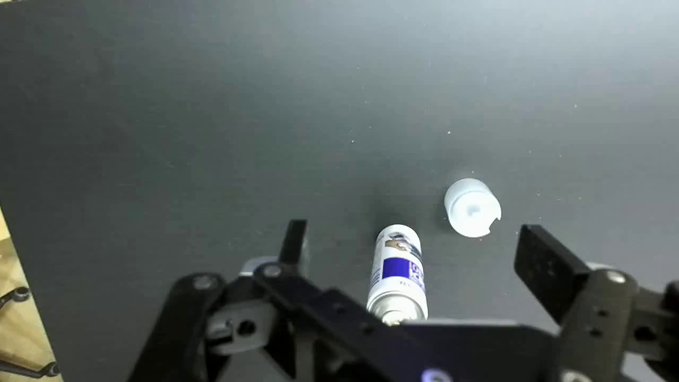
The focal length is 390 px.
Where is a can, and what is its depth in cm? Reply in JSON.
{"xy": [397, 295], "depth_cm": 37.4}
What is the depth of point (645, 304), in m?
0.113
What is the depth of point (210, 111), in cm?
51.9
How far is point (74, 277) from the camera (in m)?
0.641
